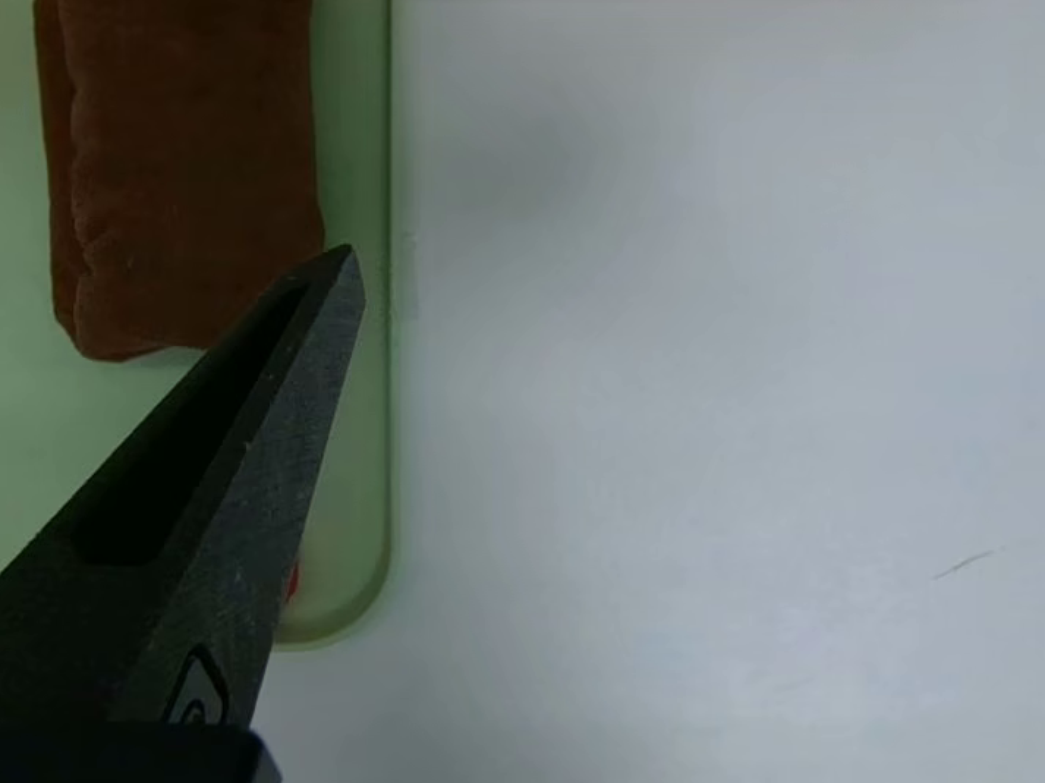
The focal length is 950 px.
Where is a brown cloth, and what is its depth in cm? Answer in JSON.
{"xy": [173, 8], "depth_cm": 27.5}
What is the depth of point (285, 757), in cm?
32.6
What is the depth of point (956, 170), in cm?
34.8
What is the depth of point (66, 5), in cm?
28.1
